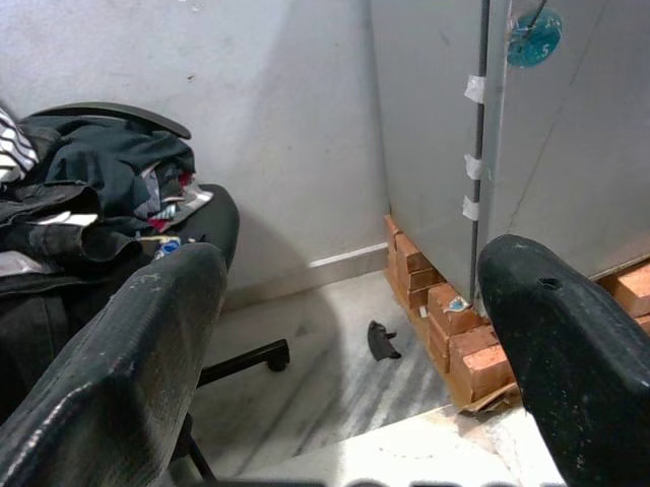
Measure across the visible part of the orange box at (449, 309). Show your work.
True size ≈ 11.4 cm
Opposite edges: (429, 288), (467, 329)
Apparent size = √((467 - 429)² + (329 - 288)²) = 56 px
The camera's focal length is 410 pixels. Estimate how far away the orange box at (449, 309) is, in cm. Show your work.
Depth = focal length · true size / apparent size = 410 · 11.4 / 56 = 83.5 cm
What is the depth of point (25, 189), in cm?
55.8
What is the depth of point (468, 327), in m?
0.862
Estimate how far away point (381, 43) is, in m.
0.841
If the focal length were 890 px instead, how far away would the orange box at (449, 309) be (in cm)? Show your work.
Depth = focal length · true size / apparent size = 890 · 11.4 / 56 = 181.2 cm
